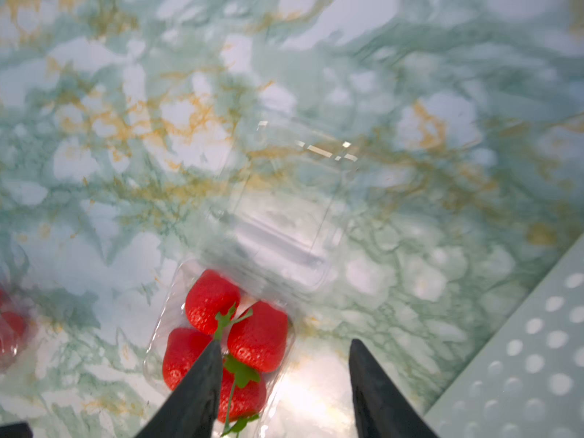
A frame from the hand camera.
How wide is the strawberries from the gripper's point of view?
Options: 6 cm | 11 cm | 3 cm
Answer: 3 cm
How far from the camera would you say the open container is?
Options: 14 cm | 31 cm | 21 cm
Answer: 21 cm
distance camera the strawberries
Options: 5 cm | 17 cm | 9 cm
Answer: 17 cm
